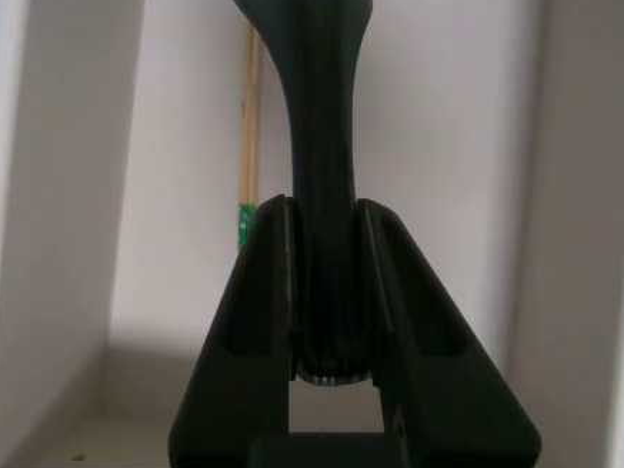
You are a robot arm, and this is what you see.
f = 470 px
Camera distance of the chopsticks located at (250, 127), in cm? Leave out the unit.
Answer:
35.4
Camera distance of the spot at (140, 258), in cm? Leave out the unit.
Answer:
37.0
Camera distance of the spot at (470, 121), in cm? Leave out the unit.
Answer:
33.8
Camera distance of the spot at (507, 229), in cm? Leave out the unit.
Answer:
33.3
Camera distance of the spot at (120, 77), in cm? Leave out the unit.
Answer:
34.8
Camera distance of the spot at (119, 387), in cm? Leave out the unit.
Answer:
37.7
